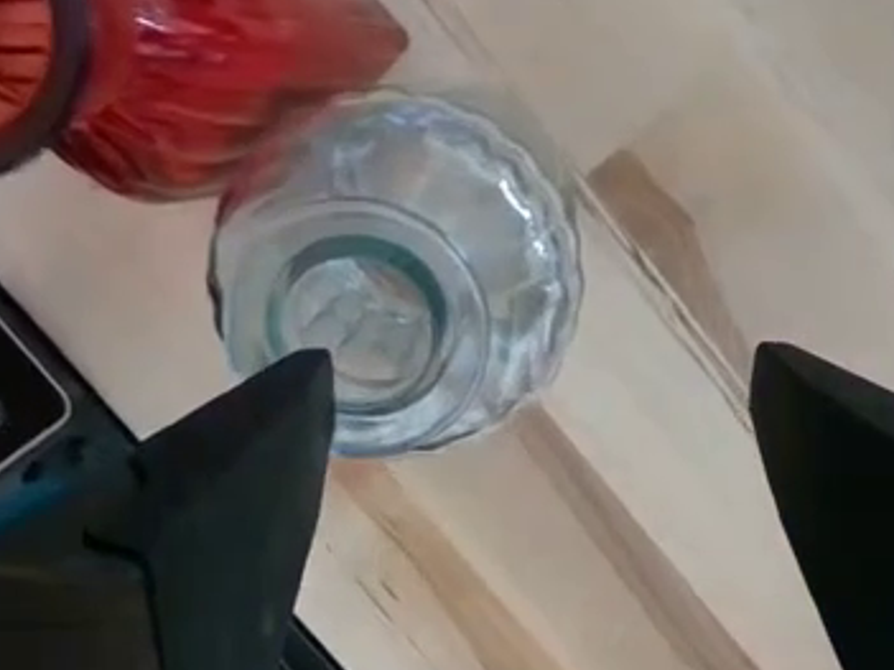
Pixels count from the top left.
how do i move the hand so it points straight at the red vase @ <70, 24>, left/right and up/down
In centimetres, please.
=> Left 5.5 centimetres; up 4.6 centimetres
